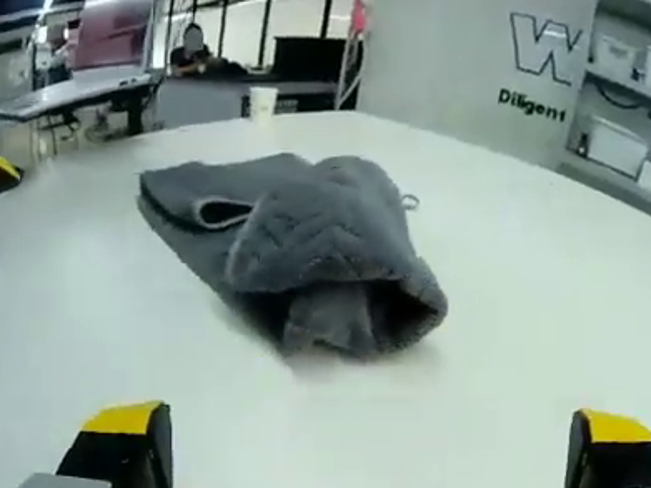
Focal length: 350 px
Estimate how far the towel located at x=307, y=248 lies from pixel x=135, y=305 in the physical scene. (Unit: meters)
0.137
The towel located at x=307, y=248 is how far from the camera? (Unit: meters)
0.198
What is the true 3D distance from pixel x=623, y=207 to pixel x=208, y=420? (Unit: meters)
0.983
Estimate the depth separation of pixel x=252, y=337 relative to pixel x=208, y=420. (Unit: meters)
0.058
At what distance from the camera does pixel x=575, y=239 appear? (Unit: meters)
0.418
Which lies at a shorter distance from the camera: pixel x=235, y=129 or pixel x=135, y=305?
pixel x=135, y=305
